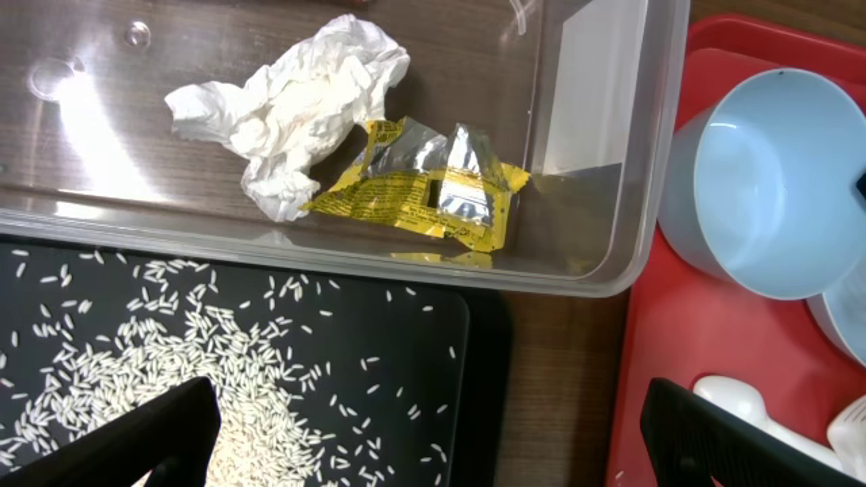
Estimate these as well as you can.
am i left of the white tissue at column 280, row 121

no

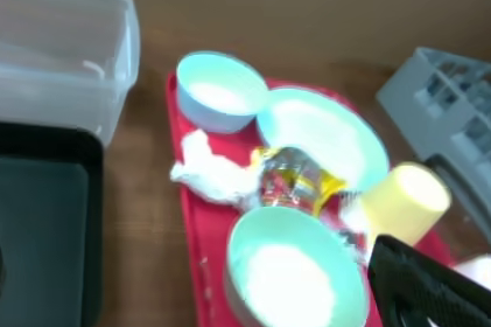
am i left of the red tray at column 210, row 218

yes

